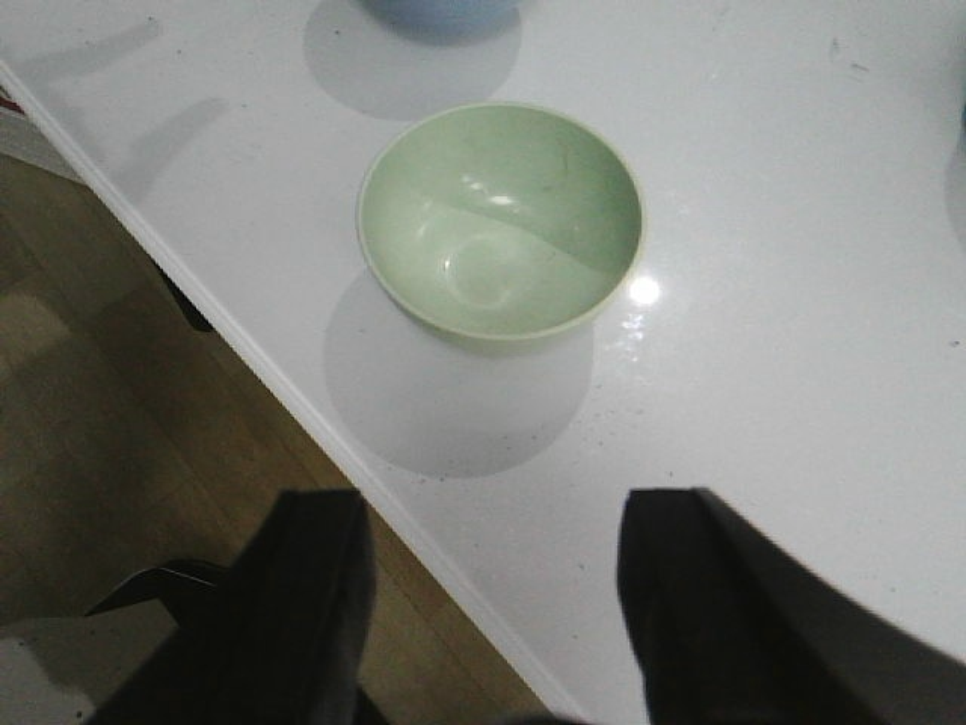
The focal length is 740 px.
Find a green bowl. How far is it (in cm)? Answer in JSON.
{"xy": [501, 219], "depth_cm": 38.9}
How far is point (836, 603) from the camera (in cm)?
8.1
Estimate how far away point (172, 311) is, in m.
1.247
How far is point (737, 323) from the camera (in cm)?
38.8
